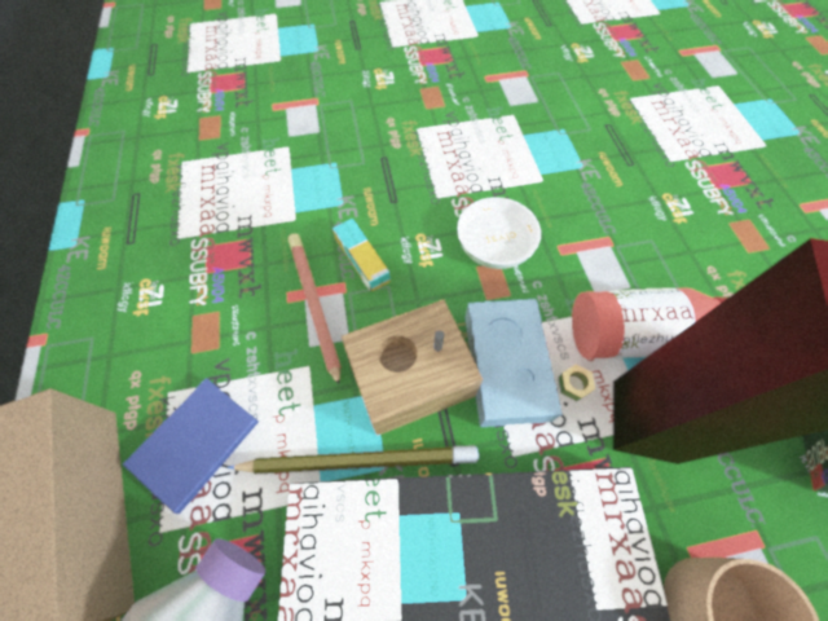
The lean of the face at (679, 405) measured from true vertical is 0°.
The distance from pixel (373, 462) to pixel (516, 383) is 9.9 cm.
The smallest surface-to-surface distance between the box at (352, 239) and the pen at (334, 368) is 2.6 cm.
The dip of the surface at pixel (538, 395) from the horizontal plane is 0°.
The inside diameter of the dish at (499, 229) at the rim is 5.9 cm.
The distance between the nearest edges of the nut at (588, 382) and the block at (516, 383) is 0.9 cm.
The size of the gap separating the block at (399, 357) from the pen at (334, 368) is 0.7 cm.
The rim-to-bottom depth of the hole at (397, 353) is 1.5 cm.
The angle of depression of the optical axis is 63°.
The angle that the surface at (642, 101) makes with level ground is 0°.
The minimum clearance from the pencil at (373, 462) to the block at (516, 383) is 1.3 cm.
